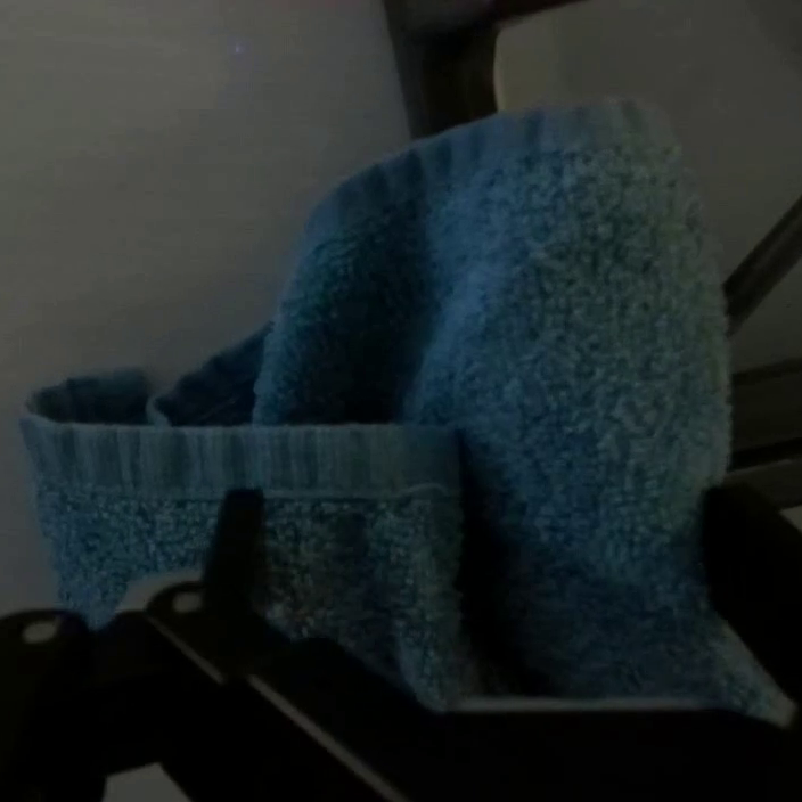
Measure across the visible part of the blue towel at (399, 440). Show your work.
Actual size: about 13.7 cm
Edge pixels: (35, 483), (727, 402)
Size in pixels = sqrt((727 - 35)^2 + (483 - 402)^2) = 697 px
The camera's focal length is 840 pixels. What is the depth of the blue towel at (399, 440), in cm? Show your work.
Depth = focal length * actual size / size in pixels = 840 * 13.7 / 697 = 16.5 cm
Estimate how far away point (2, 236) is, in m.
0.188
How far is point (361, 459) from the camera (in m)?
0.152
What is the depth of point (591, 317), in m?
0.140
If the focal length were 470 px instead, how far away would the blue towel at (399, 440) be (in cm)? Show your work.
Depth = focal length * actual size / size in pixels = 470 * 13.7 / 697 = 9.2 cm
